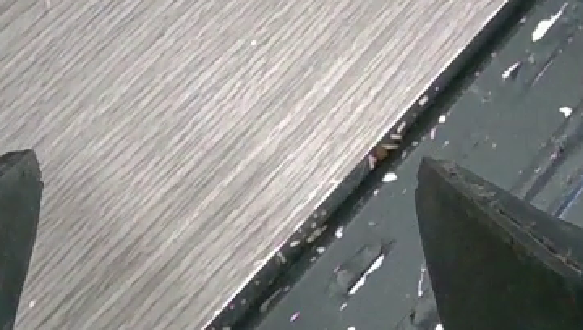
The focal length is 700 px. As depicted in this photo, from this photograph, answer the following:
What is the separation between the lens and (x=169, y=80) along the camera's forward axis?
9.43 inches

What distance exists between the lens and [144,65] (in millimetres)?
237

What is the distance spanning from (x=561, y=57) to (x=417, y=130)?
0.07 metres

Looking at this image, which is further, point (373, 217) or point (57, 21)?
point (373, 217)

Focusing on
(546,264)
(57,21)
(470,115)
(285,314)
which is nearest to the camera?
(546,264)

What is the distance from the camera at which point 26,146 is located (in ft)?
0.74

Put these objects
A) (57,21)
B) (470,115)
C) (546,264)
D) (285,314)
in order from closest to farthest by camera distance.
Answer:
(546,264) < (57,21) < (285,314) < (470,115)

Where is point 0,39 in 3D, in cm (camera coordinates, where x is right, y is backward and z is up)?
(-9.7, -22.3, 4.2)

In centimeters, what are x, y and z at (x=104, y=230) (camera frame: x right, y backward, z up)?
(-6.2, -23.3, -2.2)

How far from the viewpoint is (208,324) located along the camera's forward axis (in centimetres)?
24.2

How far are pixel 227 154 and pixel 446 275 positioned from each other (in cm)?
12.4

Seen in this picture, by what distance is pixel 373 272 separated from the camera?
0.26 meters

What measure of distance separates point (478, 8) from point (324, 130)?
80 millimetres

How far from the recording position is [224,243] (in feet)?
0.80

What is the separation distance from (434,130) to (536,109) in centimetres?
4.4

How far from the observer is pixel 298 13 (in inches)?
9.99

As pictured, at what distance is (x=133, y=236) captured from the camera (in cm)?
23.5

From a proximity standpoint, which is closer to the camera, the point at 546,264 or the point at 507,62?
the point at 546,264

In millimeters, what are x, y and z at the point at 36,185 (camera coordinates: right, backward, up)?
(-55, -149, -4)

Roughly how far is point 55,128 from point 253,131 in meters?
0.07

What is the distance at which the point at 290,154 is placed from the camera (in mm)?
252

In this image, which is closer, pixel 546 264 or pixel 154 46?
pixel 546 264

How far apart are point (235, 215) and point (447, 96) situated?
0.311 ft
